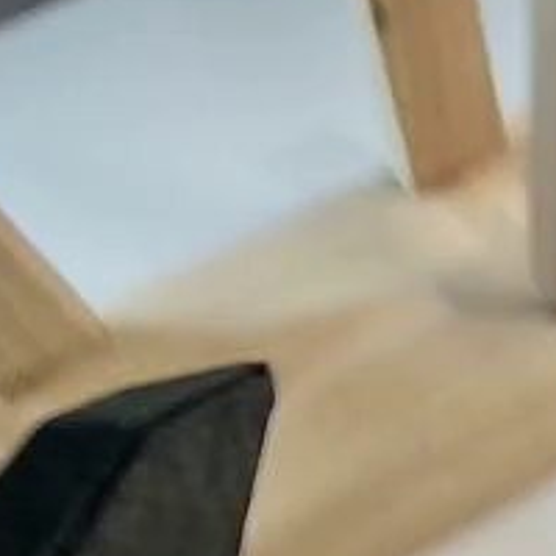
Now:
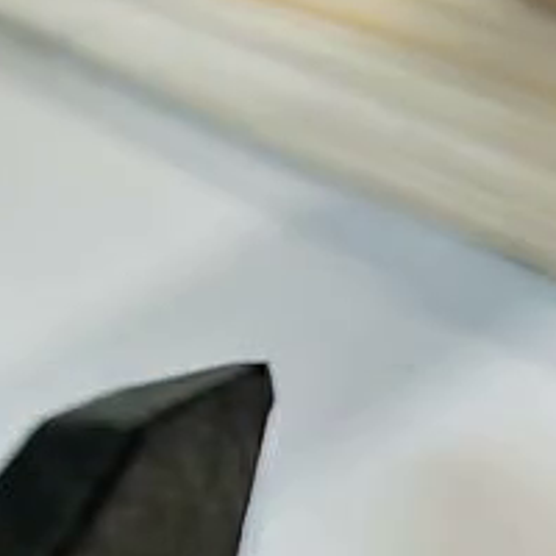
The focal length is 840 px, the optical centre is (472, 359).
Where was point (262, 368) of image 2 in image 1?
on the gripper
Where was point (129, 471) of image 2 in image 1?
on the gripper
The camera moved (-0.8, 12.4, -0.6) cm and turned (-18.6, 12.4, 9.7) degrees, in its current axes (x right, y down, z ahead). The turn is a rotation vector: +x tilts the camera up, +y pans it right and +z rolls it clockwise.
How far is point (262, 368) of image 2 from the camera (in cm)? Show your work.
In image 1: it moves with the camera, so can't triangulate
Estimated depth ~ 9.8 cm
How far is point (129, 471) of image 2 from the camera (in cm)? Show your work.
In image 1: it moves with the camera, so can't triangulate
Estimated depth ~ 6.8 cm
